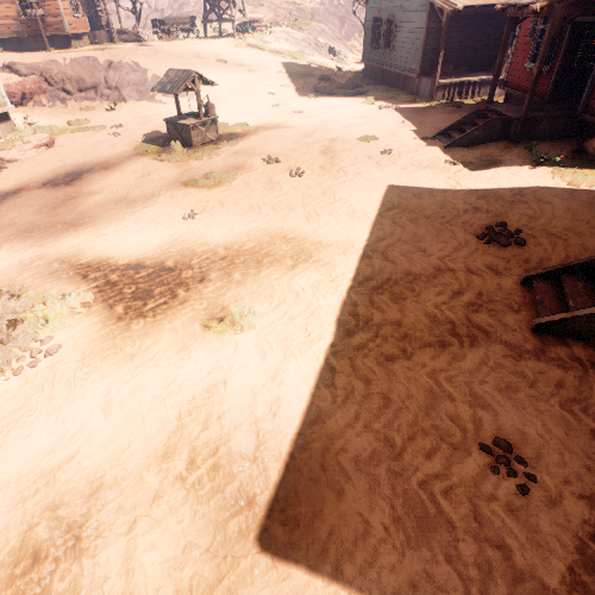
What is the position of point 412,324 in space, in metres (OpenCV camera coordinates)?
(1.64, 0.37, 5.59)

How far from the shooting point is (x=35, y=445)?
4.18 metres

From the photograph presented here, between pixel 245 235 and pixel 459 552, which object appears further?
pixel 245 235

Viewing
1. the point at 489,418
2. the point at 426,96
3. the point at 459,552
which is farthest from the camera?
the point at 426,96

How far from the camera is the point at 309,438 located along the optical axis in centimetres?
419

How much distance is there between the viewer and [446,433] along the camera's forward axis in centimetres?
424

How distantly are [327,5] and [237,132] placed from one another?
35.1m

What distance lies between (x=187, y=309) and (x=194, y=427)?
7.02 feet

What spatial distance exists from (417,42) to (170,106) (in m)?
12.5

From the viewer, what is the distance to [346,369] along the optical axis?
4.93m

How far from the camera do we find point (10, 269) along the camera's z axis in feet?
22.8

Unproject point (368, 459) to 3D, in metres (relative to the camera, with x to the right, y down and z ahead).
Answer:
(0.71, 1.64, 4.03)

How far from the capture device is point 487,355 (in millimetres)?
5131

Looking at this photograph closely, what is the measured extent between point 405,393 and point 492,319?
2.01 m

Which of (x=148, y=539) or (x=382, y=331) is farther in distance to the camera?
(x=382, y=331)

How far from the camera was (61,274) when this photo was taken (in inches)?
265

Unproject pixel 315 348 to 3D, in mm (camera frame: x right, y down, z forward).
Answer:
(238, 669, 5228)

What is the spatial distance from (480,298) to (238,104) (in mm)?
16657

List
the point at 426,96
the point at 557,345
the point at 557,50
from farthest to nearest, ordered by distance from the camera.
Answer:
the point at 426,96
the point at 557,50
the point at 557,345

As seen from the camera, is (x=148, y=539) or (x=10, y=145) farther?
(x=10, y=145)

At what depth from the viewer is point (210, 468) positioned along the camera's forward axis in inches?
156

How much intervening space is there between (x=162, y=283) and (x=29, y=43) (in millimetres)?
28950

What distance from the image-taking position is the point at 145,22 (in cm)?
4122
